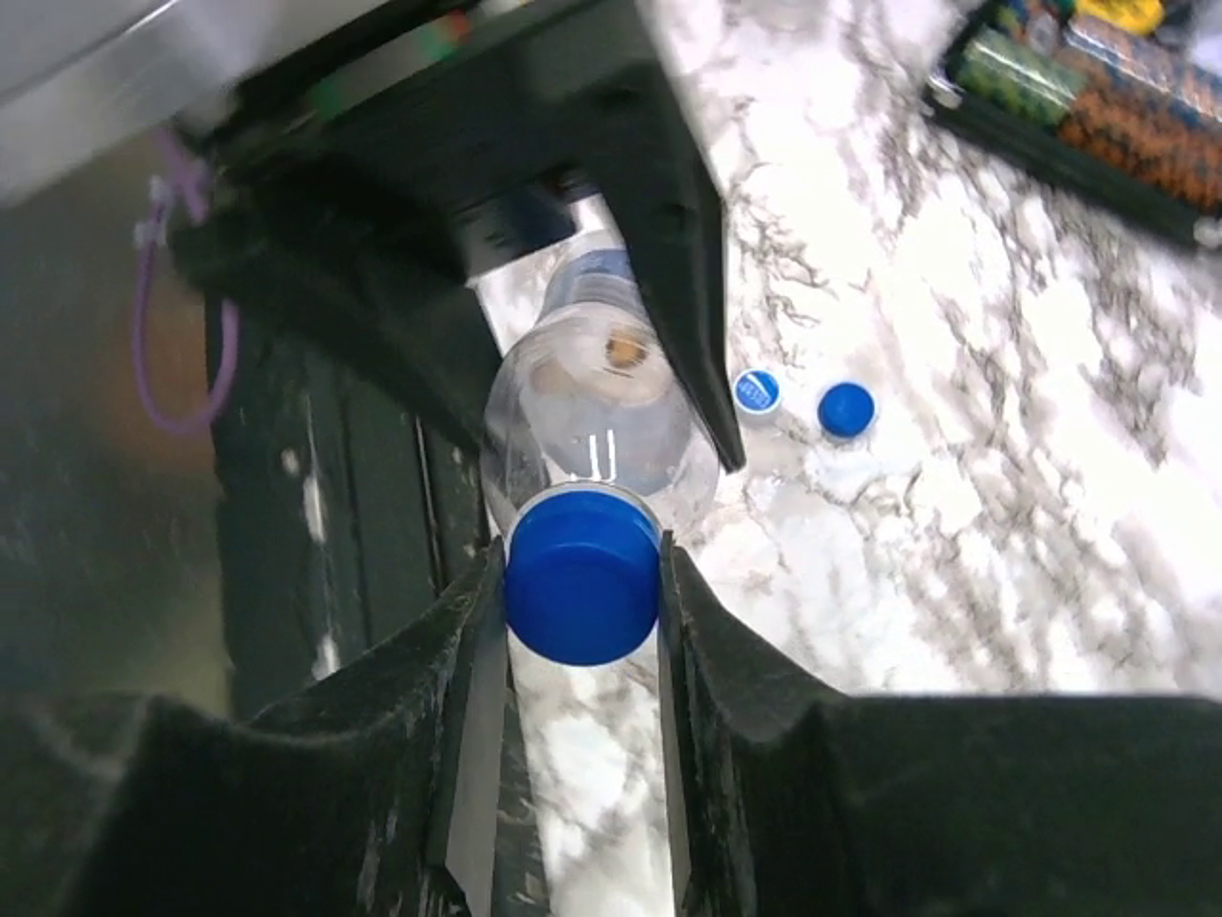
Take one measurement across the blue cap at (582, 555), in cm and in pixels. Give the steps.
Actual span ≈ 3.3 cm
Endpoints: (582, 490), (582, 663)
Apparent span = 663 - 490 = 173 px
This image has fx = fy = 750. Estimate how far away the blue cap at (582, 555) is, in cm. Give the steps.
Depth = focal length × actual span / apparent span = 750 × 3.3 / 173 = 14.3 cm
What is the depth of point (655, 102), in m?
0.123
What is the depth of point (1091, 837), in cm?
3.0
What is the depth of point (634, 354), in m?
0.180
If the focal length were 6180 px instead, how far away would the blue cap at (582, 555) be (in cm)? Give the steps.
Depth = focal length × actual span / apparent span = 6180 × 3.3 / 173 = 117.9 cm
